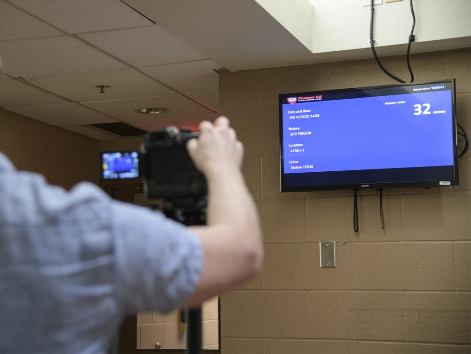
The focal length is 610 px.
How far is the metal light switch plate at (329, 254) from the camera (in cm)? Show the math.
Opposite edges: (327, 241), (328, 268)
Physical span ≈ 15.2 cm
Span in the image = √((328 - 327)² + (268 - 241)²) = 27 px
Distance from the camera = focal length · physical span / span in the image = 610 · 15.2 / 27 = 343.4 cm
